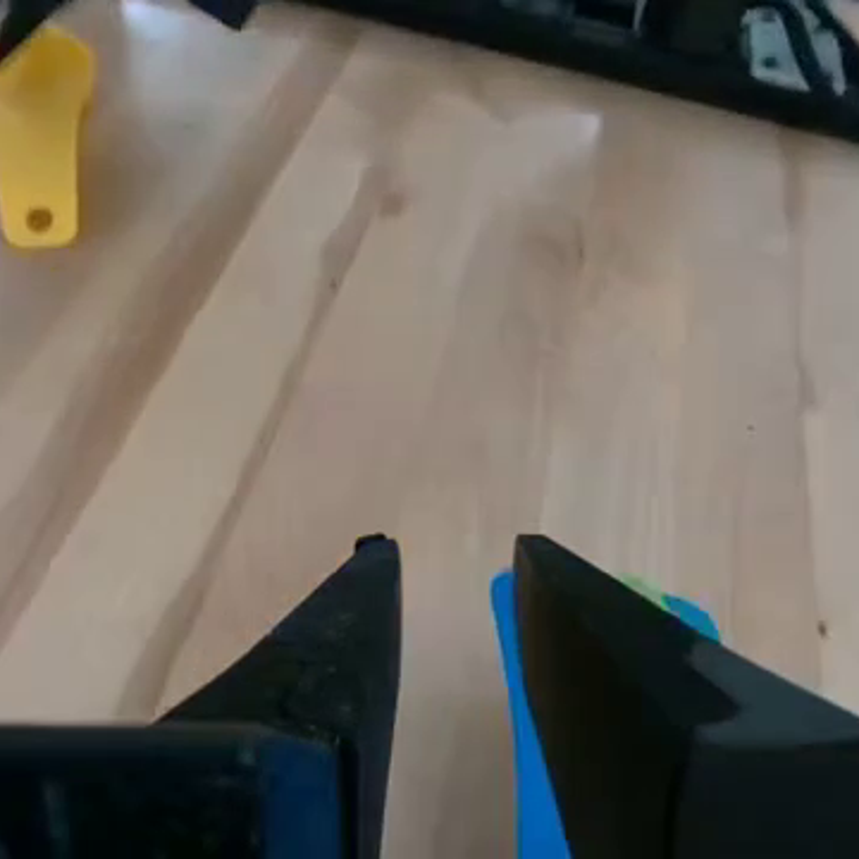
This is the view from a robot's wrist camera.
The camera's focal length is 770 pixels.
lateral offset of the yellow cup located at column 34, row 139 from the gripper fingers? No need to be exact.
15 cm left.
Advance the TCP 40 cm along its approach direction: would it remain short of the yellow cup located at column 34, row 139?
Nope.
